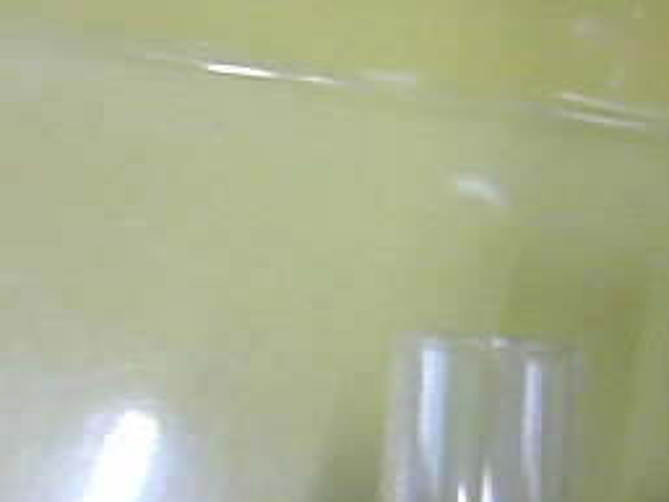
How far apart are the point at <623, 61> and the point at <42, 321> in real space, point to point? Estimated: 0.105 m.
Work out how far the point at <42, 321> is from the camera's viewpoint. It's about 0.207 m away.
how far away is the point at <373, 490> from the point at <555, 45> Just about 0.061 m.
What distance separates the point at <115, 391> from the camera? 0.195 m from the camera.
Check whether the distance from the camera to the point at <555, 45> is below 0.3 m. Yes.
How far does the camera sit from the point at <587, 297>? Somewhere near 0.157 m.
From this vantage point, how far off is the point at <373, 490>? Its depth is about 0.166 m.
